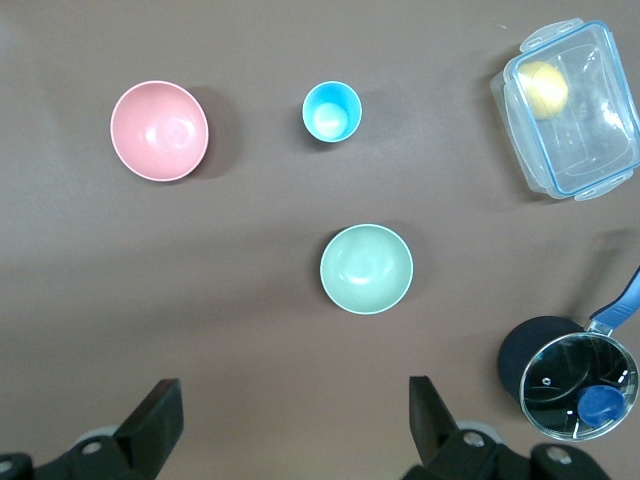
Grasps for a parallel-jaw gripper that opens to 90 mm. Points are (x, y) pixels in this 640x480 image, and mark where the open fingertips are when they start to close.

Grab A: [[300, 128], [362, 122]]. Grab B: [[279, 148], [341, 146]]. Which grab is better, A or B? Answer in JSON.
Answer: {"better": "A", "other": "slips"}

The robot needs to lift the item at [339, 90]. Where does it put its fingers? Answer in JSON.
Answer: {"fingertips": [[300, 110], [362, 120]]}

